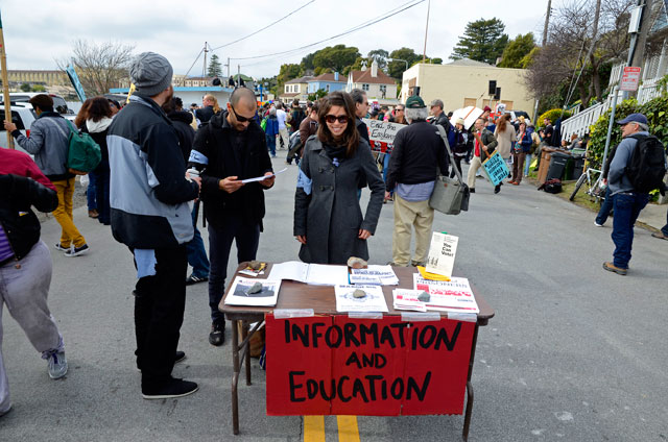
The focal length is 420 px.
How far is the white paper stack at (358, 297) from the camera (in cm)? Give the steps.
Edge pixels: (335, 298), (385, 297)
Actual size ≈ 28.8 cm
Apparent size = √((385 − 335)² + (298 − 297)²) = 50 px
Distance = focal length × actual size ÷ apparent size = 420 × 28.8 ÷ 50 = 241.9 cm
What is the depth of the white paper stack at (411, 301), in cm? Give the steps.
Edge pixels: (393, 301), (425, 303)
Actual size ≈ 18.6 cm
Apparent size = √((425 − 393)² + (303 − 301)²) = 32 px
Distance = focal length × actual size ÷ apparent size = 420 × 18.6 ÷ 32 = 244.1 cm
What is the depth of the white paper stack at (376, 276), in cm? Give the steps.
Edge pixels: (349, 277), (397, 277)
Actual size ≈ 32.5 cm
Apparent size = 397 − 349 = 48 px
Distance = focal length × actual size ÷ apparent size = 420 × 32.5 ÷ 48 = 284.4 cm
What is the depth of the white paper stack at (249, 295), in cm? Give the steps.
Edge pixels: (228, 290), (278, 295)
Actual size ≈ 28.8 cm
Apparent size = √((278 − 228)² + (295 − 290)²) = 50 px
Distance = focal length × actual size ÷ apparent size = 420 × 28.8 ÷ 50 = 241.9 cm
